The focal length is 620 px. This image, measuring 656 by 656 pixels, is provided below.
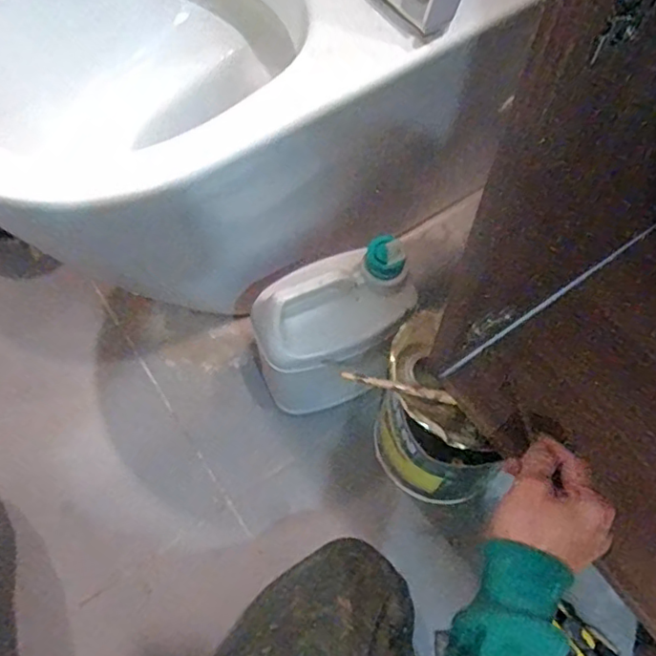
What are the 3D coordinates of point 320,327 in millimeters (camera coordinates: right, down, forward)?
(-8, -1, 632)

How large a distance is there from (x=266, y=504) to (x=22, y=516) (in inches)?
11.38

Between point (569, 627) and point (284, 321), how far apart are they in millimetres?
445

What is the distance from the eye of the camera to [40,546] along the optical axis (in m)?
0.722

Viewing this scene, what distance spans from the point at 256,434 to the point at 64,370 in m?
0.266

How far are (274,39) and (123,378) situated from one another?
1.502 ft

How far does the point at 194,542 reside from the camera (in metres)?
0.722

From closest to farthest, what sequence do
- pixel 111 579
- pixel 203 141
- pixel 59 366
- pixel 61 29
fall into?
pixel 203 141, pixel 61 29, pixel 111 579, pixel 59 366

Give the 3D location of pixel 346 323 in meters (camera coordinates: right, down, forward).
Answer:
(0.019, -0.005, 0.638)

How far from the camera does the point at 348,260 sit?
2.150 feet

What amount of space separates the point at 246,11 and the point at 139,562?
0.635 meters

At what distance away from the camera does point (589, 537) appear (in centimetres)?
40.7

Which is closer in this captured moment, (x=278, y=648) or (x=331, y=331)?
(x=278, y=648)

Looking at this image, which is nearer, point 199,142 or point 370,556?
point 199,142

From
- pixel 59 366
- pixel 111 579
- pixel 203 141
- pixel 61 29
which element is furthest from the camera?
pixel 59 366

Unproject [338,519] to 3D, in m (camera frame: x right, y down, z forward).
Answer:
(0.012, 0.223, 0.720)

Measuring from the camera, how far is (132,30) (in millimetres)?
638

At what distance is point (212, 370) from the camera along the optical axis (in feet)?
2.653

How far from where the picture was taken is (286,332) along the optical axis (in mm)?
618

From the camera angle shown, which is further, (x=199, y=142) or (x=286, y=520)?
(x=286, y=520)

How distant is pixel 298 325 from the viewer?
62.5 centimetres

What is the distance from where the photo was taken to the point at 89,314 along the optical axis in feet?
2.769

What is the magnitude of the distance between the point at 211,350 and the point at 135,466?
6.75 inches
